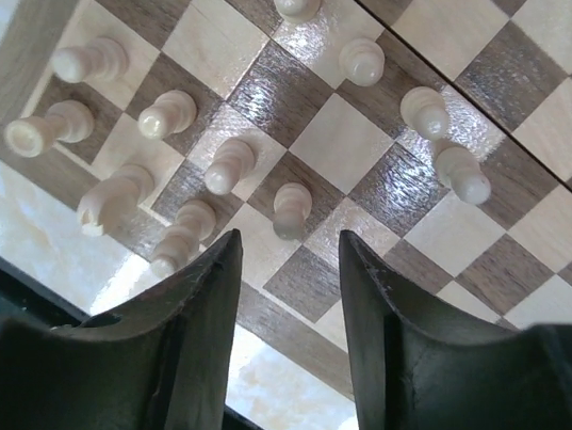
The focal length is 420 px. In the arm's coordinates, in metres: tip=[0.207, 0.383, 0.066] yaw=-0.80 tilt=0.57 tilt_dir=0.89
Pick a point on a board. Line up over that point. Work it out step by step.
Board: pixel (557, 201)
Where the gripper would land: (291, 235)
Error right in the picture ≈ 0.105 m
Error up in the picture ≈ 0.008 m
Picture right, in the arm's axes = (cos(yaw), sin(yaw)) = (cos(-0.80), sin(-0.80)) = (0.697, -0.717)
Picture up, in the arm's axes = (-sin(yaw), cos(yaw)) = (0.717, 0.697)
Move = error right · picture right + error up · picture up = 0.105 · (0.697, -0.717) + 0.008 · (0.717, 0.697) = (0.079, -0.070) m
Goal = tip + move = (0.207, 0.383) + (0.079, -0.070) = (0.286, 0.313) m
Distance to move = √(0.079² + (-0.070)²) = 0.106 m
Lined up to begin with (within 0.02 m)? 0.106 ≥ 0.02, so no
